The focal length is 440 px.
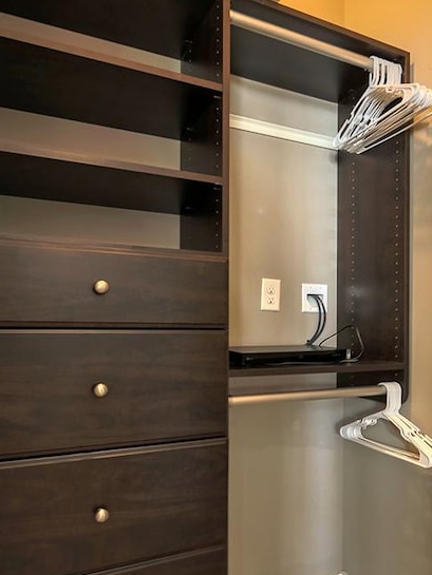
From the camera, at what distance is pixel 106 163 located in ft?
3.56

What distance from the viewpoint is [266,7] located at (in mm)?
1274

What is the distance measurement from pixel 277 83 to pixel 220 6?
462 mm

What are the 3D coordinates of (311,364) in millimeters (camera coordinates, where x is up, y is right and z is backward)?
(-229, 281, -1275)

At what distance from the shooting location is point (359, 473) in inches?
63.1

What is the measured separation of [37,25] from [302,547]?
191cm

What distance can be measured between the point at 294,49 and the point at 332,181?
500 millimetres

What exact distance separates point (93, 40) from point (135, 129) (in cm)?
26

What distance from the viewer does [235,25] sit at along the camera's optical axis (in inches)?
50.4

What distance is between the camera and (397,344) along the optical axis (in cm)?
142

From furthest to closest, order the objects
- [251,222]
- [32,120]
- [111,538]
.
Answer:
[251,222] > [32,120] > [111,538]

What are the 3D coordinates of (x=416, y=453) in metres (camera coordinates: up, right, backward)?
(-0.53, 0.64, -1.34)

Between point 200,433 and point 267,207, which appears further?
point 267,207

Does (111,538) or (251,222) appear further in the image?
(251,222)

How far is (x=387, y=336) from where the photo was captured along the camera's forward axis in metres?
1.47

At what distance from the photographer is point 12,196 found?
1.28 m

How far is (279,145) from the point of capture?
165 cm

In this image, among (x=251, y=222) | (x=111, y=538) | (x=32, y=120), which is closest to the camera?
(x=111, y=538)

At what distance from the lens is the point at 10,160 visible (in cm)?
106

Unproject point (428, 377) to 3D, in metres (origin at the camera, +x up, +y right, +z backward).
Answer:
(-0.28, 0.66, -1.33)

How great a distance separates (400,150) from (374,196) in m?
0.17

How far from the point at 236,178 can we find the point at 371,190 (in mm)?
479

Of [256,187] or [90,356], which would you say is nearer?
[90,356]
